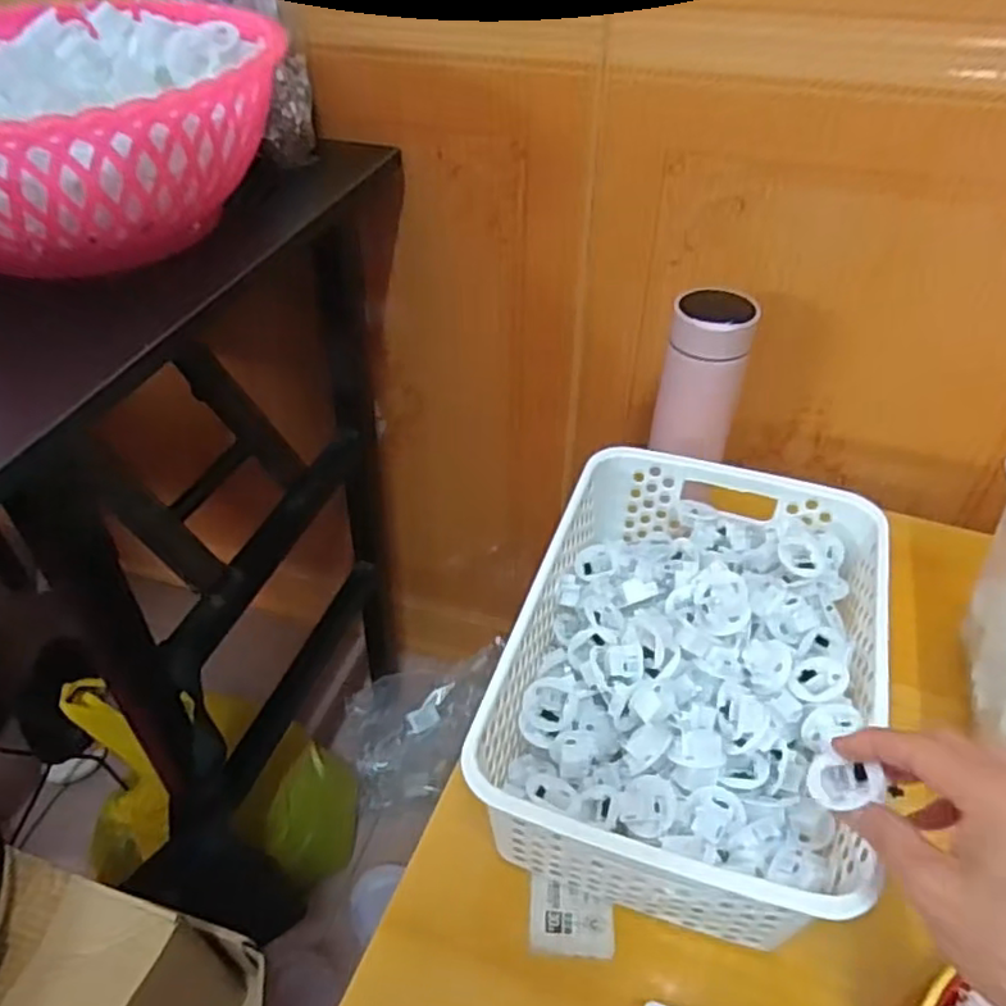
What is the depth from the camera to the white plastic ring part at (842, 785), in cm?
36.1
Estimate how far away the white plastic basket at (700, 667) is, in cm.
49.4
